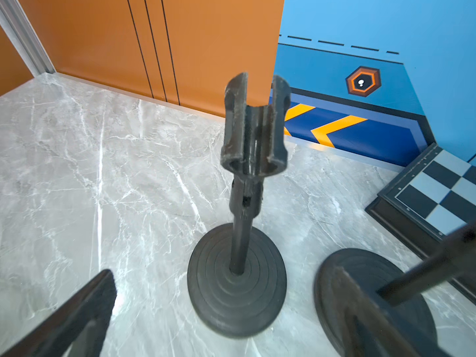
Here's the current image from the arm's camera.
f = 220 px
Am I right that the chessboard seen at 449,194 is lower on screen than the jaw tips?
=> No.
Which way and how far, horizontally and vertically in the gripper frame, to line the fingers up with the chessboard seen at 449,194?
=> The in-plane displacement from the gripper axis to the chessboard seen at 449,194 amounts to 11.4 inches right and 3.3 inches down.
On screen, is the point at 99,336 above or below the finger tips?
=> The point at 99,336 appears below the finger tips in the image.
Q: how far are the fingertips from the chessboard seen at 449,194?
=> The gap from the gripper tips to the chessboard seen at 449,194 is around 13.7 inches.
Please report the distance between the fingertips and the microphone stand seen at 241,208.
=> Right now, the microphone stand seen at 241,208 is 2.5 inches from the gripper tips.
